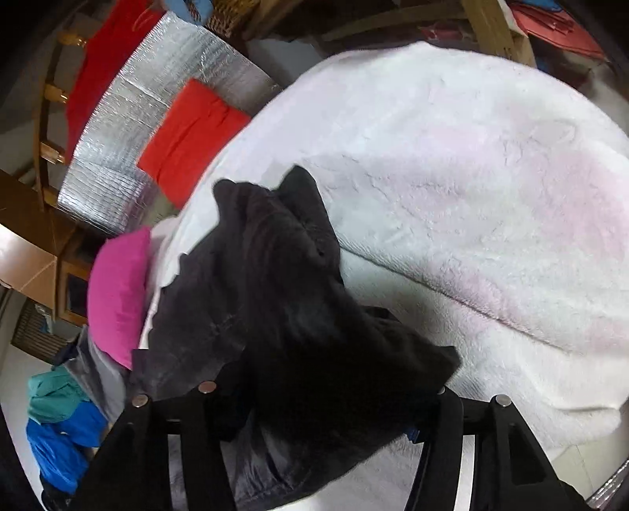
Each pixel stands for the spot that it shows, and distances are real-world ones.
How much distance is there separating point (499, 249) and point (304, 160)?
22.0cm

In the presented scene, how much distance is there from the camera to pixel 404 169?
161mm

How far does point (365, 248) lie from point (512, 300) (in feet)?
0.325

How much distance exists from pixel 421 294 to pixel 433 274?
14 millimetres

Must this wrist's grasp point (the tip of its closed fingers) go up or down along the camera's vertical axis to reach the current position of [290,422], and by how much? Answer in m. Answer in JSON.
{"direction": "down", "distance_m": 0.022}

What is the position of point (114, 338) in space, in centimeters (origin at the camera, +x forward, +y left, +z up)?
(42.7, 50.7, -15.4)

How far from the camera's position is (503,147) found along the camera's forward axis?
0.113 m

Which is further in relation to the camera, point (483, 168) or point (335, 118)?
point (335, 118)

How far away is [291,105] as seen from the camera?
37.0 cm

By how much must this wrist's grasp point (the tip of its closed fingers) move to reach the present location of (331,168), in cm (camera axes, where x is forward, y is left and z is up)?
(8.6, -1.1, 14.0)

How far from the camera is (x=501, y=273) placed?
0.100 meters

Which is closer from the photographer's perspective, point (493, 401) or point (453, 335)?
point (493, 401)

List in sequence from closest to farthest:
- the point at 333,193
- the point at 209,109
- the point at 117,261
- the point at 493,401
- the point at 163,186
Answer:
1. the point at 493,401
2. the point at 333,193
3. the point at 117,261
4. the point at 209,109
5. the point at 163,186

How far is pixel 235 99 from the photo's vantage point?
659mm

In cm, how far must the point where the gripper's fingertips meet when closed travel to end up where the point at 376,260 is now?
6.3

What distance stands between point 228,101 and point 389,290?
2.950ft

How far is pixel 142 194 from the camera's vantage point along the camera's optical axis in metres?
0.775

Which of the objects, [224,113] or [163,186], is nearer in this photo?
[224,113]

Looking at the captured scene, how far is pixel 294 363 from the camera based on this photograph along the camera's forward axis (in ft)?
0.316

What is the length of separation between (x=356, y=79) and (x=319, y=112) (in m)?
0.079

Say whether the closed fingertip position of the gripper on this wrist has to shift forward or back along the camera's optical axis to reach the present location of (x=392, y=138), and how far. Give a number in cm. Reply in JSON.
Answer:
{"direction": "forward", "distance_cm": 4.9}

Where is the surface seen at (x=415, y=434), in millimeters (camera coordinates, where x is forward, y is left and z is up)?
(69, -36, -58)

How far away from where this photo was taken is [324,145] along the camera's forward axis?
0.237 meters

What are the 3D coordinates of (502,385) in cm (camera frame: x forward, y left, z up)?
(7.9, -8.5, -5.0)

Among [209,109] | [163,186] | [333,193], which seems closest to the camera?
[333,193]

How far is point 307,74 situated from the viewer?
1.418 feet

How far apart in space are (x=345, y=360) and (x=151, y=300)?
617mm
